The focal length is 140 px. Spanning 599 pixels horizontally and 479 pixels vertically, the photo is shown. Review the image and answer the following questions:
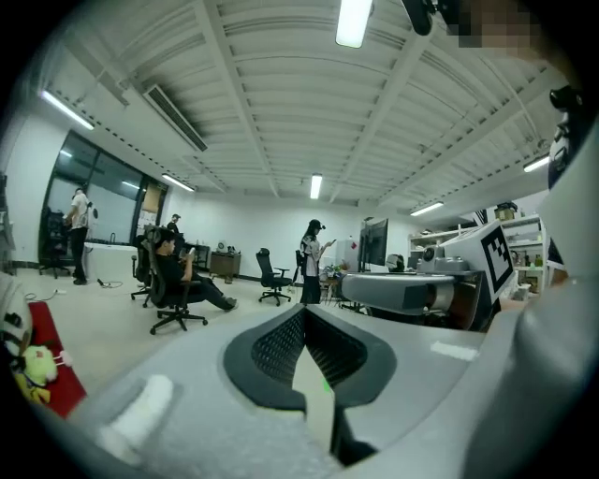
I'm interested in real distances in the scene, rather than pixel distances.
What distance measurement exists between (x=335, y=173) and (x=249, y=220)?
2818 mm

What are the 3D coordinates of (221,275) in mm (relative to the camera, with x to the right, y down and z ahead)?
(-2291, 1178, 3656)

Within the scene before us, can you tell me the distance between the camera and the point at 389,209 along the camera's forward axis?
13.842 ft

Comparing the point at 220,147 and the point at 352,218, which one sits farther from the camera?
the point at 352,218

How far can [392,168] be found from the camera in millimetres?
2527

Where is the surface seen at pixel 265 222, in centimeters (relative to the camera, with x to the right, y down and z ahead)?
(-109.3, -37.6, 420.1)

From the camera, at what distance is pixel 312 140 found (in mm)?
2140

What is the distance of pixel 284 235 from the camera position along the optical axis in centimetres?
413.4

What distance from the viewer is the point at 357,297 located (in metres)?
0.107

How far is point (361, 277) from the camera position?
4.27 inches

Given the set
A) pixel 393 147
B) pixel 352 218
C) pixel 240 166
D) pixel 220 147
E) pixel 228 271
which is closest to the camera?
pixel 393 147

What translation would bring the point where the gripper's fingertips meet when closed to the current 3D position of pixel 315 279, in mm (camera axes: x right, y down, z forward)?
(199, 589, 1856)

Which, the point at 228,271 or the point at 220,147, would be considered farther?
the point at 228,271

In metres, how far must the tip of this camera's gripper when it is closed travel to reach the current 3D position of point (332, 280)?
1.951

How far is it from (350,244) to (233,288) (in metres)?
3.103

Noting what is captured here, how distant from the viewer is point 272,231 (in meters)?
4.159

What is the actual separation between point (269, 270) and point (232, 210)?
8.456ft

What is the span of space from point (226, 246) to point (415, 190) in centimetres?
534.8

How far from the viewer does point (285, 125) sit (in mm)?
1854

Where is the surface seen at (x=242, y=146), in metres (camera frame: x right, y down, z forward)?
(-1.129, -1.705, 2.362)

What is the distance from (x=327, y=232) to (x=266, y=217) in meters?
1.889

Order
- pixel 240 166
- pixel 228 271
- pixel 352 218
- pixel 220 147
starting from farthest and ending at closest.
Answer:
pixel 352 218 → pixel 228 271 → pixel 240 166 → pixel 220 147

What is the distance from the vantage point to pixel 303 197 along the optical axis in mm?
4333

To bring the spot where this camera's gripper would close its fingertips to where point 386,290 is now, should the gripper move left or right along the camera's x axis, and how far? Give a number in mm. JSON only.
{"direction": "right", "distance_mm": 58}

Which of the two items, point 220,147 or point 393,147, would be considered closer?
point 393,147

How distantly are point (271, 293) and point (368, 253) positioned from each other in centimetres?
203.7

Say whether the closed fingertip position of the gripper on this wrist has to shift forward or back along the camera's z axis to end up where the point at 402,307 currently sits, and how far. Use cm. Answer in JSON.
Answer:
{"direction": "back", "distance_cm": 2.2}
